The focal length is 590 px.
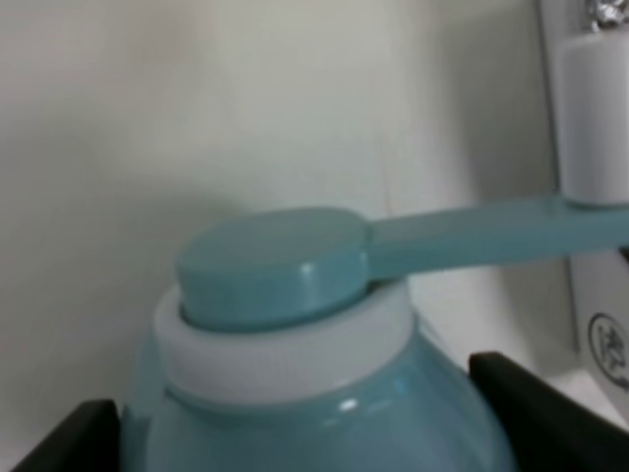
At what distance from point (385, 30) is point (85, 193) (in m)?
0.085

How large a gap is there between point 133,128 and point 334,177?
0.052 m

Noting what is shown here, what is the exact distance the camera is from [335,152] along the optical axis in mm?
156

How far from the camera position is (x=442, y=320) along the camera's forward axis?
6.76 inches

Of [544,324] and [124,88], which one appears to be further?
[544,324]

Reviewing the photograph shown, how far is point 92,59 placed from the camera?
0.141m

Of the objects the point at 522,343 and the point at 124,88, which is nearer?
the point at 124,88

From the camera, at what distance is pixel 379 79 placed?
0.155 meters

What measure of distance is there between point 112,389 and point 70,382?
0.035 ft

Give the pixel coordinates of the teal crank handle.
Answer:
(492,232)

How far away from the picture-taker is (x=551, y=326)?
178 millimetres

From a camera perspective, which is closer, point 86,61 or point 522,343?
point 86,61

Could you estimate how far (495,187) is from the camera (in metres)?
0.165

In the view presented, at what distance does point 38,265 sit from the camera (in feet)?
0.484

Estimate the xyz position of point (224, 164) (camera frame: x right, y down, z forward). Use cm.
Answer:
(-2.4, -1.9, 15.2)

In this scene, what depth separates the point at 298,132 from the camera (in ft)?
0.505

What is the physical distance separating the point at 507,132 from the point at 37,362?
0.447 feet

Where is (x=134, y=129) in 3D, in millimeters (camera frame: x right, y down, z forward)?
(-45, -27, 146)
